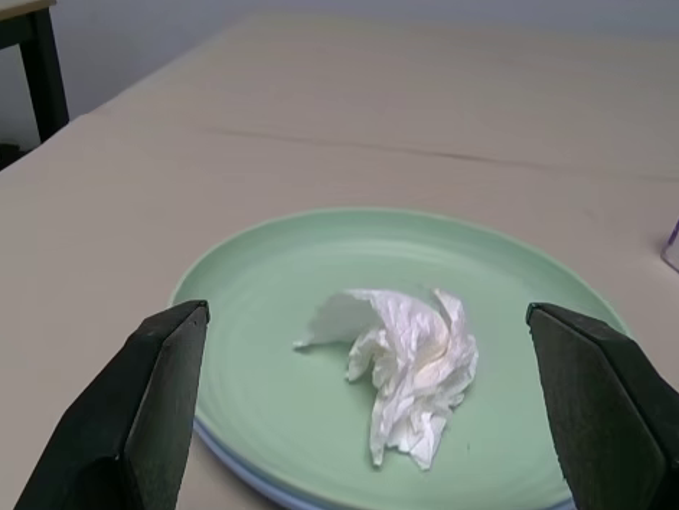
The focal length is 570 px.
### Which is further into the scene, the spot at (437, 198) or the spot at (516, 271)? Answer in a sentence.
The spot at (437, 198) sits farther back.

### Quick one: depth of the spot at (278, 147)? Tell me briefly.
Maybe 46.6 cm.

### Depth of the spot at (611, 394) from the viewer? Answer in a sentence.
It's about 8.8 cm away.

### What's the camera's distance to the spot at (274, 20)? Answer in a sentence.
Its depth is about 93.3 cm.

### Find which of the spot at (645, 444) and the spot at (343, 143) lies farther from the camera. Answer in a sentence.
That's the spot at (343, 143).

### Roughly how far is the spot at (278, 147) from the spot at (611, 394) in the actual scene? Answer in a sentence.
It comes to 40.4 cm.

